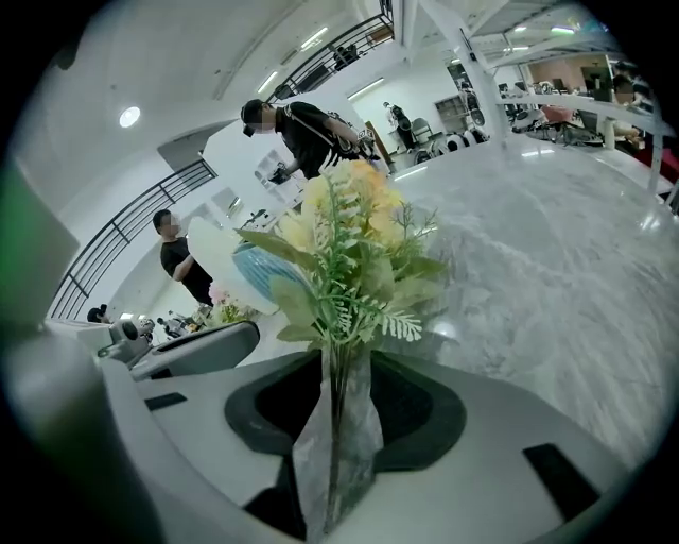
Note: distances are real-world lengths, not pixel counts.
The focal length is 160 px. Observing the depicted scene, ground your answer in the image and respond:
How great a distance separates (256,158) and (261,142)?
0.418 metres

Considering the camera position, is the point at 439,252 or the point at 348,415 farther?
the point at 439,252

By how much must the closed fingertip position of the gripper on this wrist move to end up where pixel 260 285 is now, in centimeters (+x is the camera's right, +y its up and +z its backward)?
(-9.9, 3.9, -8.4)

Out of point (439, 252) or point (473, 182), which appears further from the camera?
point (473, 182)

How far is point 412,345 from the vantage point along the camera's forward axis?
11.8cm

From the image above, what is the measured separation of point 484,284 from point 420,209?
0.571 feet

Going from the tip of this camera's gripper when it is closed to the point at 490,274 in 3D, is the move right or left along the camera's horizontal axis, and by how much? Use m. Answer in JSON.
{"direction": "right", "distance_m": 0.139}

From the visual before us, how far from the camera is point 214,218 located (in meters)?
3.543

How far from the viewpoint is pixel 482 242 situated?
0.452ft

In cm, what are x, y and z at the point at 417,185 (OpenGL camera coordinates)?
(16.5, 19.7, -31.2)

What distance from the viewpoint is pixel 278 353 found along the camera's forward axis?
0.208 meters

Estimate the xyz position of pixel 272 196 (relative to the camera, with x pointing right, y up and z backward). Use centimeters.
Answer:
(-178.7, 196.1, -360.4)

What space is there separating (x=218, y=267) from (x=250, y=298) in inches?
2.96

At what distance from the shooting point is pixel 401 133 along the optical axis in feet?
10.279

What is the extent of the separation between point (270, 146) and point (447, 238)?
398.2cm

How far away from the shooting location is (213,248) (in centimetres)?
20.3

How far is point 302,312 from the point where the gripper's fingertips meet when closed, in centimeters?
3.4

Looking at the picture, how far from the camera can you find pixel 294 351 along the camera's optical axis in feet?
0.636

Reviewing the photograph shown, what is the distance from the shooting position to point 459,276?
0.133m

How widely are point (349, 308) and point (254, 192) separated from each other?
476.1 centimetres

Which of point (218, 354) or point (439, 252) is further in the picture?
point (439, 252)

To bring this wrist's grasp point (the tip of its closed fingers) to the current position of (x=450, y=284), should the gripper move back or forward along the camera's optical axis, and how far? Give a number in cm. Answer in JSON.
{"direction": "forward", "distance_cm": 2.8}

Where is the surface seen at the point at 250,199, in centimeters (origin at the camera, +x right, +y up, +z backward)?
(-254.4, 206.3, -382.8)

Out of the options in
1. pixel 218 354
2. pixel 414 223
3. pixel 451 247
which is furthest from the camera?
pixel 414 223

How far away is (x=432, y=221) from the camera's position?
204mm

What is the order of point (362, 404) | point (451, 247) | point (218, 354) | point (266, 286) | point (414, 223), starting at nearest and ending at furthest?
1. point (218, 354)
2. point (362, 404)
3. point (451, 247)
4. point (266, 286)
5. point (414, 223)
